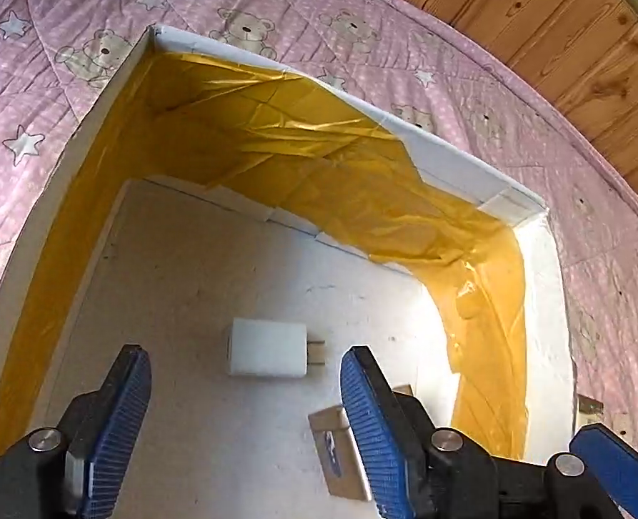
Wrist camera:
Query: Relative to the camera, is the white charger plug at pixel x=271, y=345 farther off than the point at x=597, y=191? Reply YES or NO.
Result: NO.
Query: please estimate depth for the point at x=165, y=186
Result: Approximately 0.253 m.
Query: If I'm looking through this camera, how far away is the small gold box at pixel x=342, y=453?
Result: Approximately 0.209 m.
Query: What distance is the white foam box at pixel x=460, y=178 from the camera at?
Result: Approximately 0.216 m.
